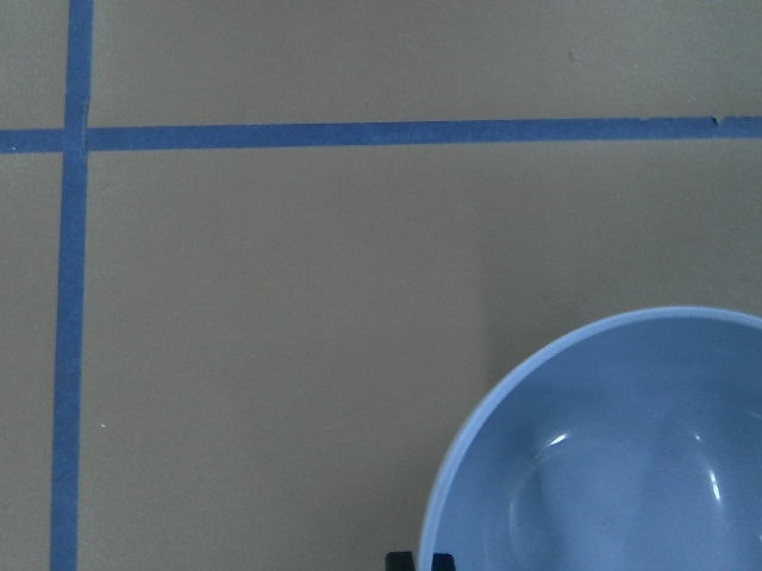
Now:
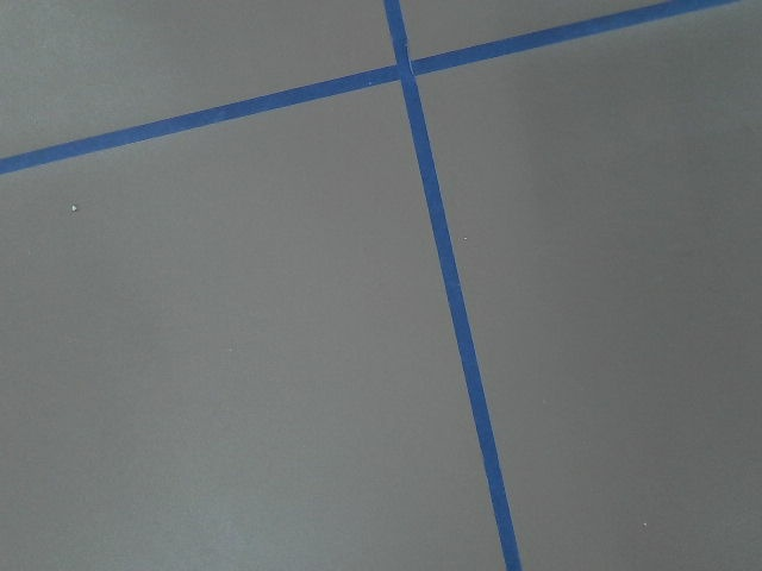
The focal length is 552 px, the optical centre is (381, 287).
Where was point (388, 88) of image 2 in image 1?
[43, 160]
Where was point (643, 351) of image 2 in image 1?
out of view
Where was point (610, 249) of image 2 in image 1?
[335, 479]
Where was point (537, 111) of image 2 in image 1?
[262, 240]
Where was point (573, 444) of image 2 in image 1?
out of view
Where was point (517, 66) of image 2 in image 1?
[245, 167]
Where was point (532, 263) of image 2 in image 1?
[207, 481]
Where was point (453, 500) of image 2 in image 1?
out of view
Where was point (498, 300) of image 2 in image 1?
[137, 535]
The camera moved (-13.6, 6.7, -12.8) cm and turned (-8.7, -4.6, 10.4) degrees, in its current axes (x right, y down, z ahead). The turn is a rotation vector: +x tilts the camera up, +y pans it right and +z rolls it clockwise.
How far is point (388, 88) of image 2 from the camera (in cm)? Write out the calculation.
In image 1: (43, 160)
Lens distortion: small
Corrected for the turn = (43, 160) rotated by (8.7, 4.6, -10.4) degrees = (65, 137)
Shift in x = 65 - 388 = -323 px
Pixels from centre = 65 - 381 = -316 px
Depth = (focal length · move right - pixels from centre · move ahead) / shift = (552 · (-13.6) - (-316) · (-12.8)) / (-323) = (-7507.2 - 4044.8) / (-323) = -11552 / (-323) = 35.8 cm
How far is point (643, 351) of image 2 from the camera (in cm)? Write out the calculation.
In image 1: out of view, so can't triangulate
Depth by eye ≈ 35.6 cm
